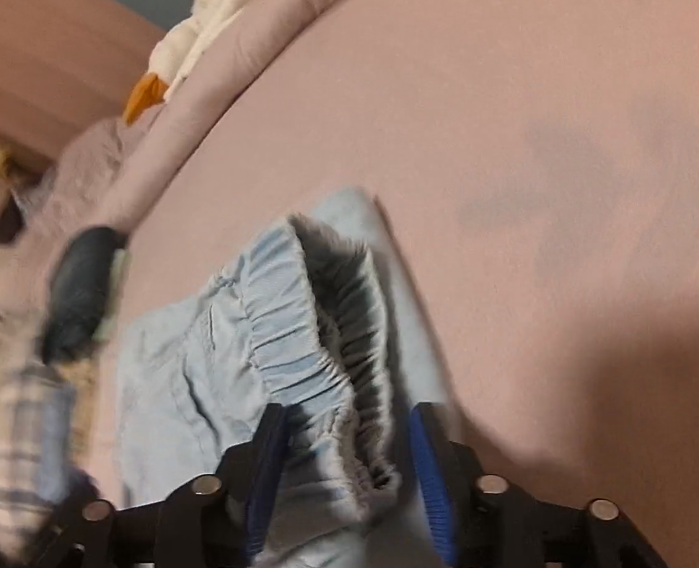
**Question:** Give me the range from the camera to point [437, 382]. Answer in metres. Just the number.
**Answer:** 0.135

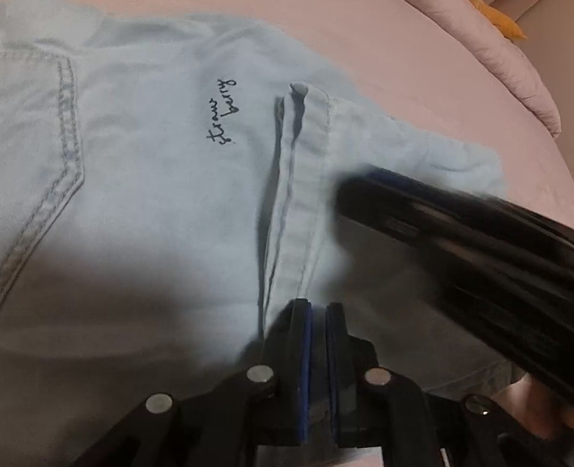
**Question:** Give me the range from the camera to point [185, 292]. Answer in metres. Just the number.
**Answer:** 0.100

